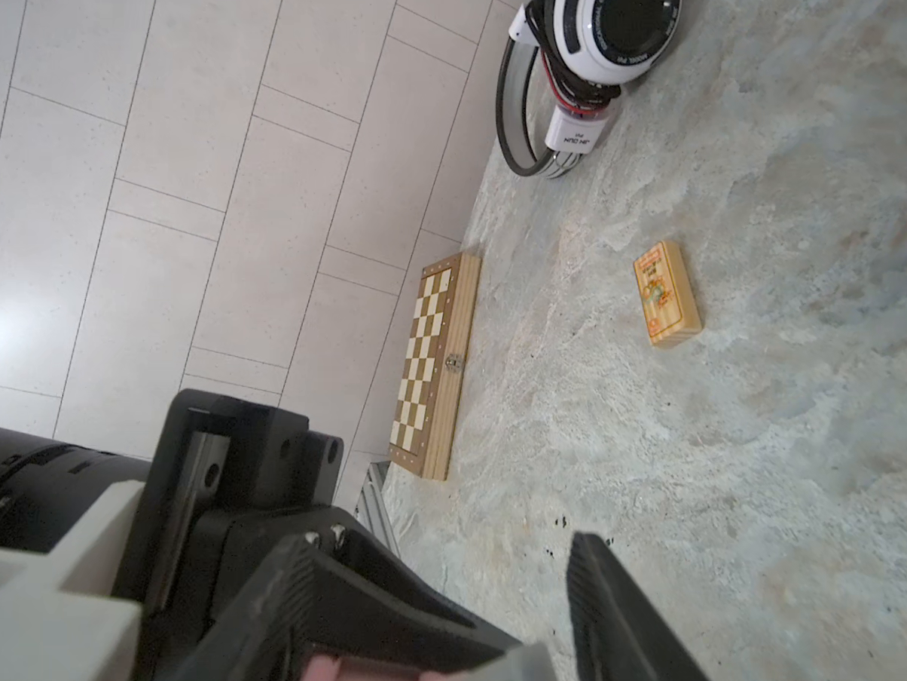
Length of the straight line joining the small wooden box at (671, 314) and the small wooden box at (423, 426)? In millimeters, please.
334 mm
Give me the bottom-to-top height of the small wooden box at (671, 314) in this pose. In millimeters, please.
15 mm
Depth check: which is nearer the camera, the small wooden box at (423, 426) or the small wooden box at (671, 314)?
the small wooden box at (671, 314)
